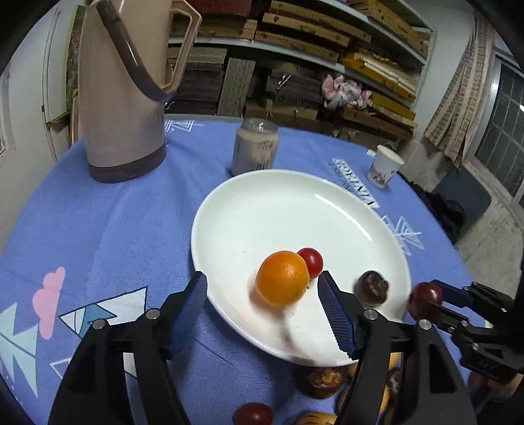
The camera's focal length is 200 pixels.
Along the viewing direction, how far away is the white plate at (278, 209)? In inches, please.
10.5 inches
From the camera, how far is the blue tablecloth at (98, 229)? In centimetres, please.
18.9 centimetres
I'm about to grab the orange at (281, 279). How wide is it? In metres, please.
0.041 metres
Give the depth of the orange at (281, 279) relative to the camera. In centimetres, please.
14.3 centimetres
